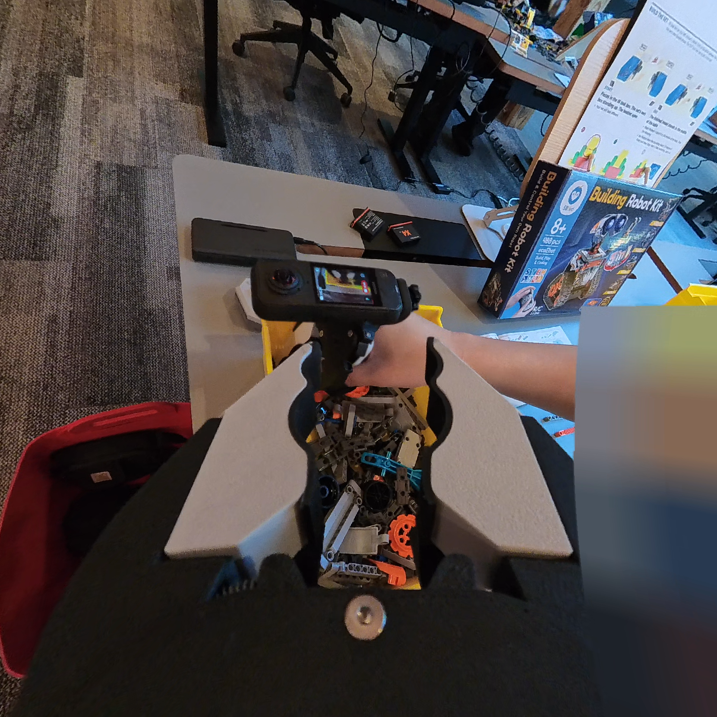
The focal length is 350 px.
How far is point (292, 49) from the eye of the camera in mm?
2353

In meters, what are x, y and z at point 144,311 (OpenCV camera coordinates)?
(-0.678, -0.146, 1.160)

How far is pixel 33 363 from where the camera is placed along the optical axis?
98.5cm

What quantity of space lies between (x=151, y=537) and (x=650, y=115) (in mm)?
793

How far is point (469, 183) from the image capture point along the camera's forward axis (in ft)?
7.729

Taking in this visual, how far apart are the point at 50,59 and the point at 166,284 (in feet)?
3.979

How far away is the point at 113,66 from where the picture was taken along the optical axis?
169.2 centimetres

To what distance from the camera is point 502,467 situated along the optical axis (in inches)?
2.96

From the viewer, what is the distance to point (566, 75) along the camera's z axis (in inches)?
72.06

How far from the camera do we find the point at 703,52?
19.46 inches

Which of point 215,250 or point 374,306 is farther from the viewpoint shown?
point 215,250

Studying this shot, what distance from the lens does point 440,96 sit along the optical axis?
2026mm

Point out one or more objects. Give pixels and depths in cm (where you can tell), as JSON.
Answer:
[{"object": "yellow bin", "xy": [275, 342]}, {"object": "forearm", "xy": [513, 371], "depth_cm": 34.0}]

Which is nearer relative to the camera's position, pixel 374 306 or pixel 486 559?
pixel 486 559

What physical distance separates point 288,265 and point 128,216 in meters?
1.383

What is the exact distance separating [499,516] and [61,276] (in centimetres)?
144.1

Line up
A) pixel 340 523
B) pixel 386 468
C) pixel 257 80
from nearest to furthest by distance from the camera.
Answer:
pixel 340 523 < pixel 386 468 < pixel 257 80

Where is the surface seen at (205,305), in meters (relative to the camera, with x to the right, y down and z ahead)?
(-0.181, -0.061, 0.430)
